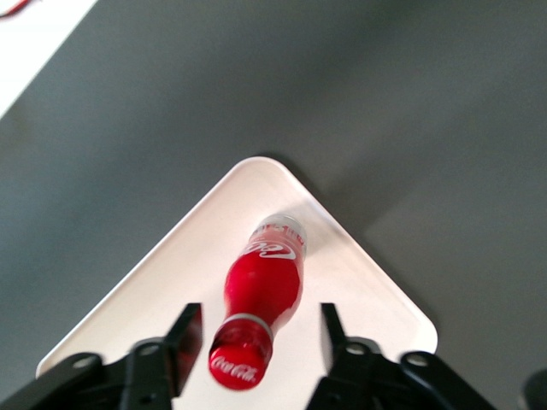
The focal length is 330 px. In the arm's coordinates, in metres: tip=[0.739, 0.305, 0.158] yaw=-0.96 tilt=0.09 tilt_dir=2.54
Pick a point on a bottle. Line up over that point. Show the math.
Bottle: at (262, 286)
Going straight down, the gripper lands at: (256, 318)
Offset right in the picture ≈ 0.000 m
Offset up in the picture ≈ 0.006 m
Picture right, in the arm's axes = (cos(yaw), sin(yaw)) = (cos(-0.96), sin(-0.96)) = (0.574, -0.819)
Picture up, in the arm's axes = (-sin(yaw), cos(yaw)) = (0.819, 0.574)
Move = offset right · picture right + offset up · picture up = 0.000 · (0.574, -0.819) + 0.006 · (0.819, 0.574) = (0.005, 0.003) m
Goal = tip + move = (0.739, 0.305) + (0.005, 0.003) = (0.744, 0.308) m
Distance to move = √(0.005² + 0.003²) = 0.006 m
Already lined up (within 0.02 m)? 0.006 < 0.02, so yes
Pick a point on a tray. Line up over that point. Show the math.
Tray: at (185, 268)
Going straight down, the gripper lands at: (256, 318)
Offset right in the picture ≈ -0.101 m
Offset up in the picture ≈ -0.038 m, after correcting for the viewing angle (in raw pixels, the point is above the landing spot)
Picture right, in the arm's axes = (cos(yaw), sin(yaw)) = (cos(-0.96), sin(-0.96)) = (0.574, -0.819)
Picture up, in the arm's axes = (-sin(yaw), cos(yaw)) = (0.819, 0.574)
Move = offset right · picture right + offset up · picture up = -0.101 · (0.574, -0.819) + (-0.038) · (0.819, 0.574) = (-0.089, 0.061) m
Goal = tip + move = (0.739, 0.305) + (-0.089, 0.061) = (0.650, 0.366) m
Distance to move = √((-0.089)² + 0.061²) = 0.108 m
Already lined up (within 0.02 m)? 0.108 ≥ 0.02, so no
